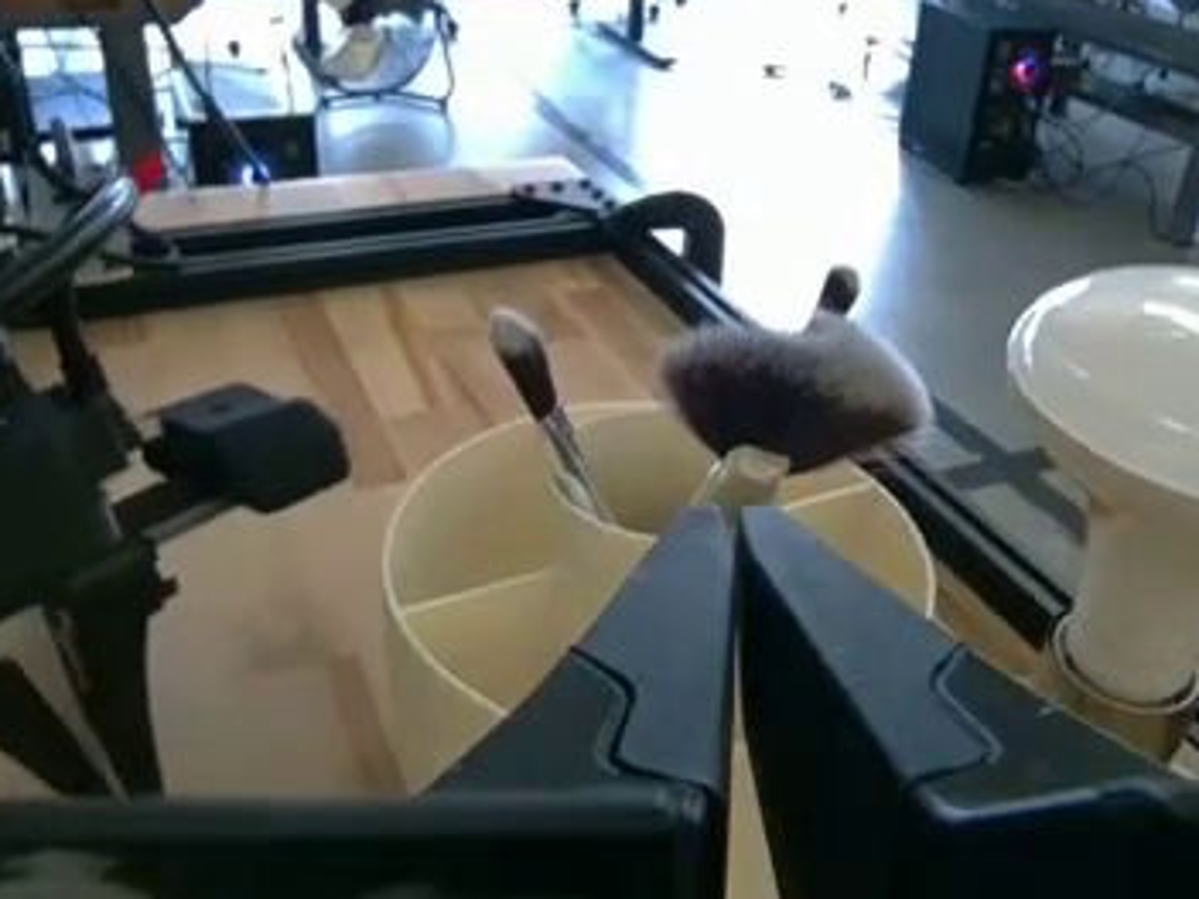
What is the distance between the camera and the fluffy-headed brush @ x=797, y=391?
10.2 inches
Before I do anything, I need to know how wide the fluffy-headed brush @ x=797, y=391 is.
1.2 inches
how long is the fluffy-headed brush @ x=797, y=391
2.3 inches
